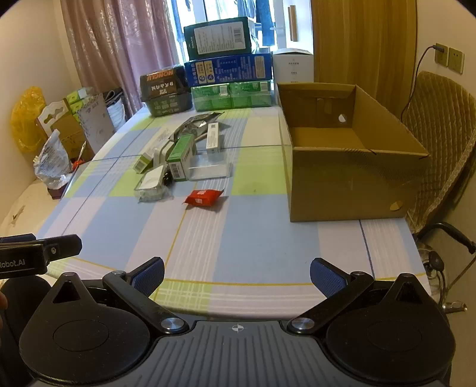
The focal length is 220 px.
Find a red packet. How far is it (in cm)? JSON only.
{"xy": [202, 197], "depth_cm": 37.7}
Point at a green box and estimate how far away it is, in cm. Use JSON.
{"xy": [180, 157], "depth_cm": 42.9}
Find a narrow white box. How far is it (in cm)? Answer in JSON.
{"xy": [213, 138], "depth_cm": 50.1}
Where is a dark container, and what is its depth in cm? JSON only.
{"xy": [164, 90], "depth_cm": 68.0}
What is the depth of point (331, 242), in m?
0.308
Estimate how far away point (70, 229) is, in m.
0.397
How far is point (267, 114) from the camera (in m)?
0.652
